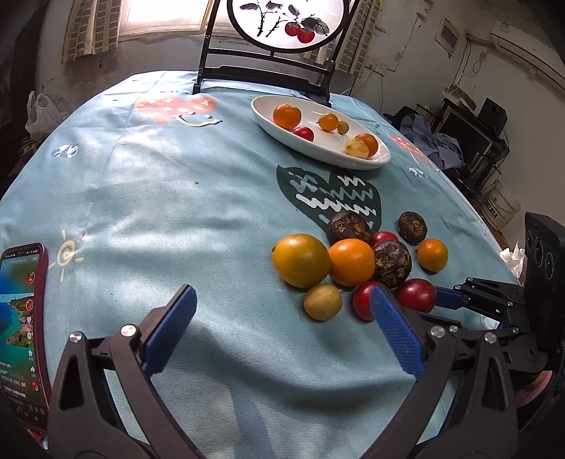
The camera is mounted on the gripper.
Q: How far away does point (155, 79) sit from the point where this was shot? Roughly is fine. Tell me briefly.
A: Point (155, 79) sits 43 cm from the camera.
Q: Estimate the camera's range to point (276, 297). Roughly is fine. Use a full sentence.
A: Relative to the camera, point (276, 297) sits at a depth of 15 cm.
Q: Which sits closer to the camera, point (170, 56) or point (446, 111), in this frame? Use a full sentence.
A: In this photo, of point (170, 56) and point (446, 111), the one closer to the camera is point (170, 56).
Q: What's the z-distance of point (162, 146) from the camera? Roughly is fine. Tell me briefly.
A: The distance between the lens and point (162, 146) is 23 cm.
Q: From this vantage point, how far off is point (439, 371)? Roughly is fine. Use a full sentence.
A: Seen from the camera, point (439, 371) lies at a depth of 4 cm.
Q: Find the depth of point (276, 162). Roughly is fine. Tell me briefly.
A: Measured from the camera, point (276, 162) is 26 cm away.
